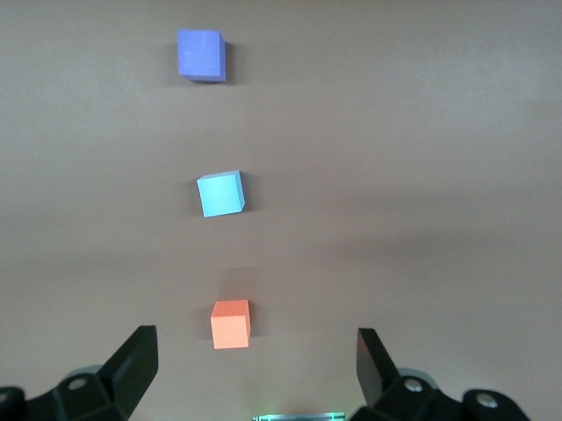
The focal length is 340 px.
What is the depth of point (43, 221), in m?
0.59
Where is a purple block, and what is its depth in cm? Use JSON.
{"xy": [200, 54], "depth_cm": 48.5}
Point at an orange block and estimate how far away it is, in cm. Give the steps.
Pixel: (229, 324)
Edge pixels: (229, 300), (232, 348)
Apparent span = √((232 − 229)² + (348 − 300)²) = 48 px
True span ≈ 8.5 cm
Distance = focal length × true span / apparent span = 340 × 8.5 / 48 = 60.2 cm
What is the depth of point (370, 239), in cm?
62.2
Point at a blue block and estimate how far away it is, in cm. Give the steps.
Pixel: (220, 193)
Edge pixels: (218, 174), (224, 214)
Apparent span = √((224 − 218)² + (214 − 174)²) = 40 px
True span ≈ 6.3 cm
Distance = focal length × true span / apparent span = 340 × 6.3 / 40 = 53.5 cm
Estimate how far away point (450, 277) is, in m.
0.64
